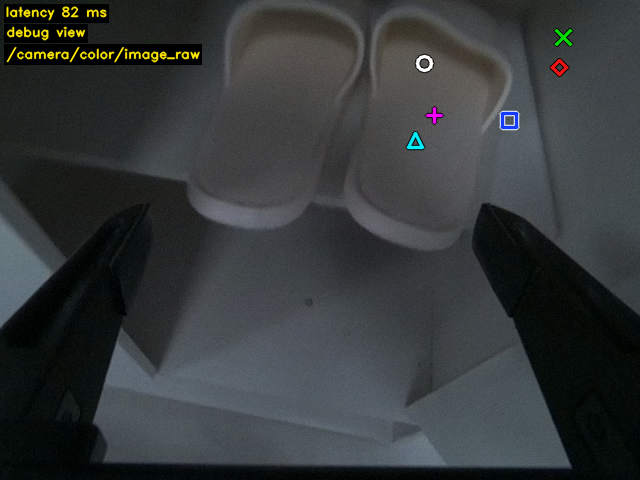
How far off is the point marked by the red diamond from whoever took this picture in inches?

Approximately 12 inches

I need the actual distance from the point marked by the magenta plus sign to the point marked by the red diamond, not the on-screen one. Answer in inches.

Approximately 4 inches

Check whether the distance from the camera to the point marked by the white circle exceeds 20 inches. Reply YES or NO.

NO

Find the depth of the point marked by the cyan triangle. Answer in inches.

Approximately 10 inches

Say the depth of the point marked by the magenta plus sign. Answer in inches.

Approximately 10 inches

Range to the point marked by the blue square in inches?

Approximately 12 inches

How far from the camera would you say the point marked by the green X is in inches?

Approximately 12 inches

